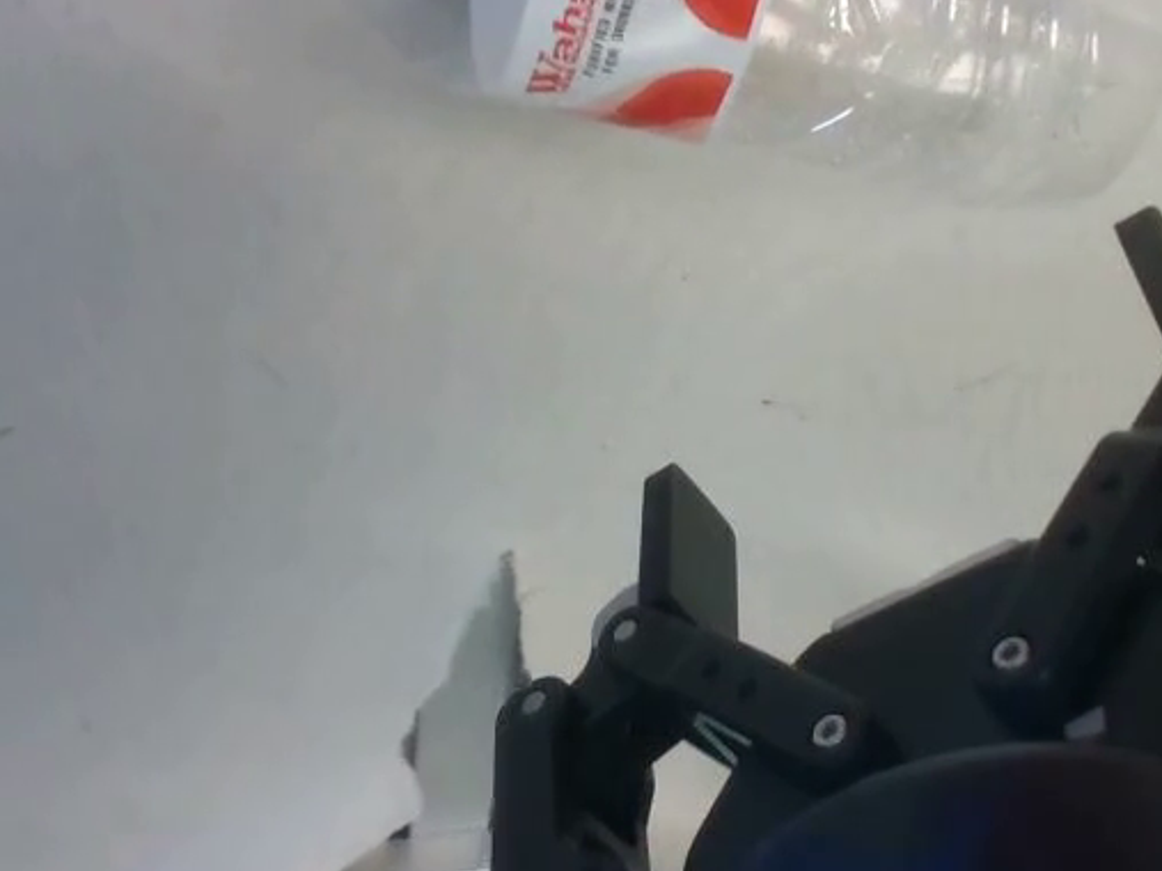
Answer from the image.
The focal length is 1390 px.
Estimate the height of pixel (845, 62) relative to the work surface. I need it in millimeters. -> 64mm
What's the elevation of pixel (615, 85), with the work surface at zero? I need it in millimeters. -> 63mm
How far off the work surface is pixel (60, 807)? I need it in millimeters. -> 0mm
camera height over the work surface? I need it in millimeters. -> 334mm
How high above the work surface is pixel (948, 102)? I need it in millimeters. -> 63mm
